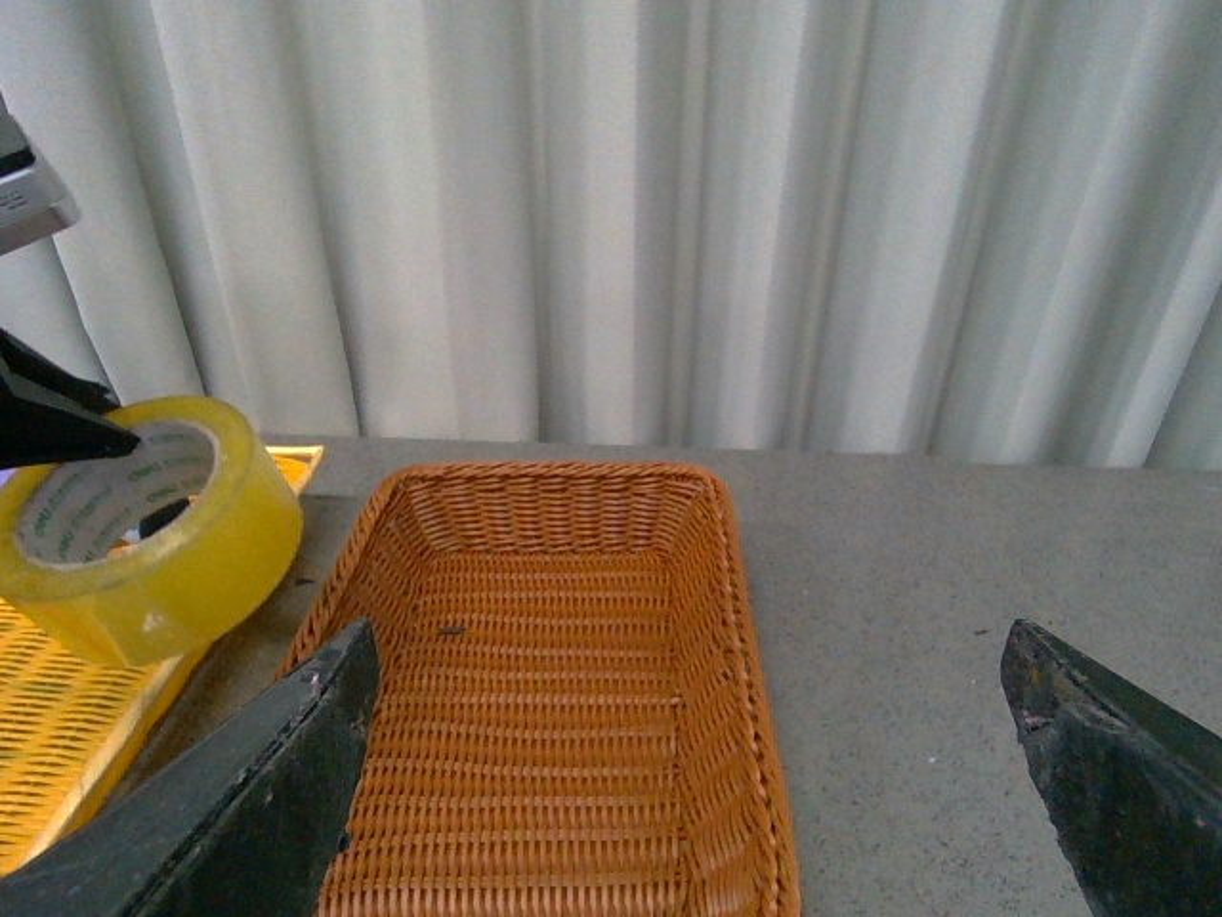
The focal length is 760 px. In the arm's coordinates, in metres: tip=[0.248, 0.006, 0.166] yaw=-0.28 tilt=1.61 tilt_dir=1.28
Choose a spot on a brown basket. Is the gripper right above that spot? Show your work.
Brown basket: at (569, 759)
Going straight down, the gripper lands: below the picture
Offset right in the picture ≈ -0.034 m
Offset up in the picture ≈ 0.205 m
Picture right, in the arm's axes = (cos(yaw), sin(yaw)) = (cos(-0.28), sin(-0.28)) = (0.961, -0.276)
Picture up, in the arm's axes = (-sin(yaw), cos(yaw)) = (0.276, 0.961)
Move = offset right × picture right + offset up × picture up = -0.034 × (0.961, -0.276) + 0.205 × (0.276, 0.961) = (0.024, 0.206) m
Target = tip + move = (0.248, 0.006) + (0.024, 0.206) = (0.272, 0.212) m
Distance to move = √(0.024² + 0.206²) = 0.207 m
Lined up (within 0.02 m)? 0.207 ≥ 0.02, so no
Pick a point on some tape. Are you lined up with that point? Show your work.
Tape: at (159, 597)
Going straight down, the gripper lands: below the picture
Offset right in the picture ≈ -0.174 m
Offset up in the picture ≈ 0.143 m
Picture right, in the arm's axes = (cos(yaw), sin(yaw)) = (cos(-0.28), sin(-0.28)) = (0.961, -0.276)
Picture up, in the arm's axes = (-sin(yaw), cos(yaw)) = (0.276, 0.961)
Move = offset right × picture right + offset up × picture up = -0.174 × (0.961, -0.276) + 0.143 × (0.276, 0.961) = (-0.128, 0.185) m
Target = tip + move = (0.248, 0.006) + (-0.128, 0.185) = (0.120, 0.191) m
Distance to move = √((-0.128)² + 0.185²) = 0.225 m
Lined up (within 0.02 m)? 0.225 ≥ 0.02, so no
